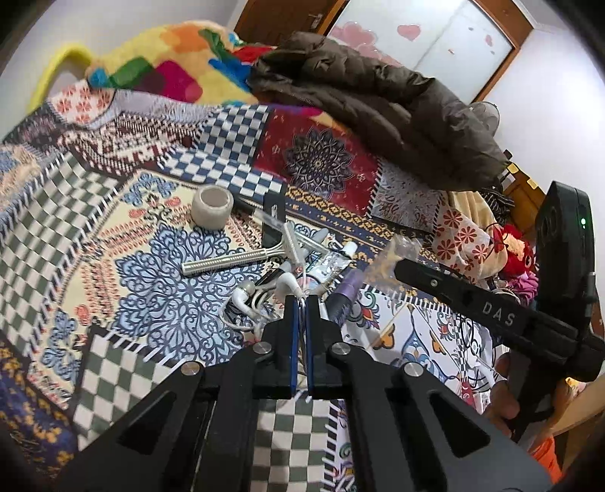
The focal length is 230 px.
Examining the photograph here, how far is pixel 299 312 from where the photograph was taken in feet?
0.357

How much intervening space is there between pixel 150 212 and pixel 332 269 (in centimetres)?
18.7

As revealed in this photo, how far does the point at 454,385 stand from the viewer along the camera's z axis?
0.681 feet

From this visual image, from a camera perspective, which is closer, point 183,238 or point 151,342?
point 151,342

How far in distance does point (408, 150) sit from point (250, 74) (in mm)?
390

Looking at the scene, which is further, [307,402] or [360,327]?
[360,327]

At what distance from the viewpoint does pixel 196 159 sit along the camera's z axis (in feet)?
0.822

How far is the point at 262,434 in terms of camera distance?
0.120m

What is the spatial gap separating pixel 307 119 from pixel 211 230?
0.241 metres

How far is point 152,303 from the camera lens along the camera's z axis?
0.142 metres

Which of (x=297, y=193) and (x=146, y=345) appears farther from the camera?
(x=297, y=193)

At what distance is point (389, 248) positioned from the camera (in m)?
0.186

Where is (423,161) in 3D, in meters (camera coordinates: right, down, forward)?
(0.209, -0.144, 0.347)

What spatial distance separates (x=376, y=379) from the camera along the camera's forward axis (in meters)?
0.062

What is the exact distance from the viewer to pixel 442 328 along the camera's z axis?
258 mm

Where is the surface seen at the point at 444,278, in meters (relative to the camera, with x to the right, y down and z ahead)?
(0.094, 0.023, 0.133)

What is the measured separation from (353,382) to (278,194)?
235 mm

